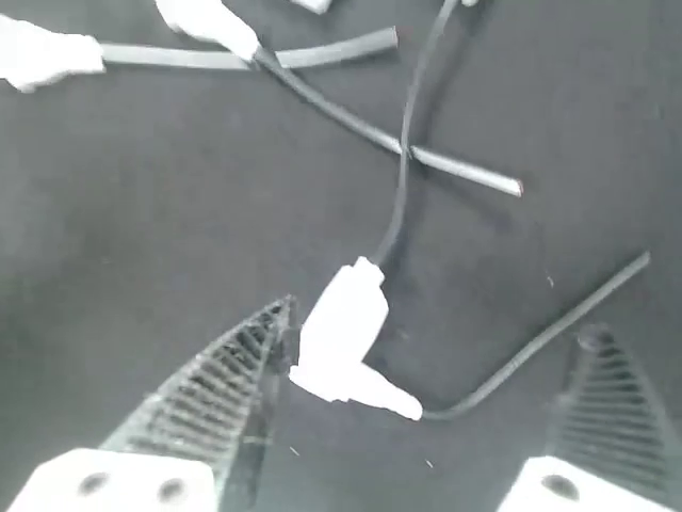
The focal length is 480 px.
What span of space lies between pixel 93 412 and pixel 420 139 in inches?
7.80

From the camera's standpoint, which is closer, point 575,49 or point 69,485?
point 69,485

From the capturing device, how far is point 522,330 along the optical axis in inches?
8.75

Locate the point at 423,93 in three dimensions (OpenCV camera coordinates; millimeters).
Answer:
(40, -69, 216)

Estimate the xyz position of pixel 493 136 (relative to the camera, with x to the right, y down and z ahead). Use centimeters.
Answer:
(7.1, -5.1, 21.8)

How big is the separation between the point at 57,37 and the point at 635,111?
26.2 cm

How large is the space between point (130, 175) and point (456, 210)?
0.149m

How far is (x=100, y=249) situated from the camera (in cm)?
22.4

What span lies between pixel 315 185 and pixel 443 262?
6.8 centimetres

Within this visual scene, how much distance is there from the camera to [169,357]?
22.7cm

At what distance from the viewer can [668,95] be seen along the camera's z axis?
21.5 centimetres

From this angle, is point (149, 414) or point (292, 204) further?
point (292, 204)

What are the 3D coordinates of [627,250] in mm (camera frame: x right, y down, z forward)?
(132, 1, 220)

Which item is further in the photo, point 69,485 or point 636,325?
point 636,325

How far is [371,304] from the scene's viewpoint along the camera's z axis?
8.37 inches

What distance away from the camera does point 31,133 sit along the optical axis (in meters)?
0.221

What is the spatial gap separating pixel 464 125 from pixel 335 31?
0.232 ft

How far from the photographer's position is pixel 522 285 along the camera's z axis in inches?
8.71

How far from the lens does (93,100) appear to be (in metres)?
0.220

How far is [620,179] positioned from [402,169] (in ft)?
0.321

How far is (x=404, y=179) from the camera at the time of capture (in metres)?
0.219
